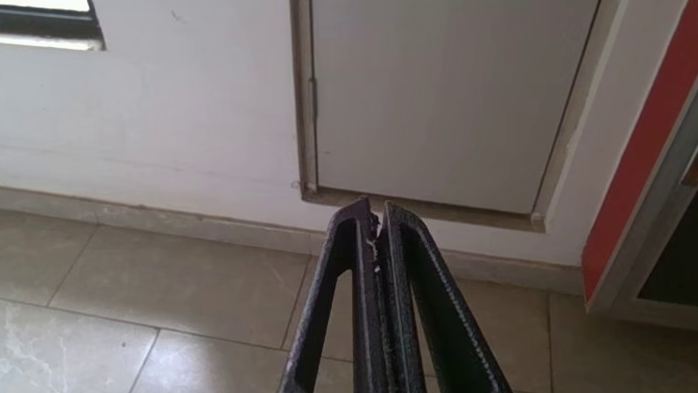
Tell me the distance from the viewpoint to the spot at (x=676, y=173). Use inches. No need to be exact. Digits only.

40

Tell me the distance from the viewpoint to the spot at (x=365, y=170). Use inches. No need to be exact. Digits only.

55

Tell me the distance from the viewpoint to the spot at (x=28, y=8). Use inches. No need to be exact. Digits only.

51

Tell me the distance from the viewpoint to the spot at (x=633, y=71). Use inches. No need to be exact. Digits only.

44

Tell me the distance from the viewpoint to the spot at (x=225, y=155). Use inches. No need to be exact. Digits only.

55

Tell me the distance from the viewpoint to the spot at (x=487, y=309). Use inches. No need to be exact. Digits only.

57

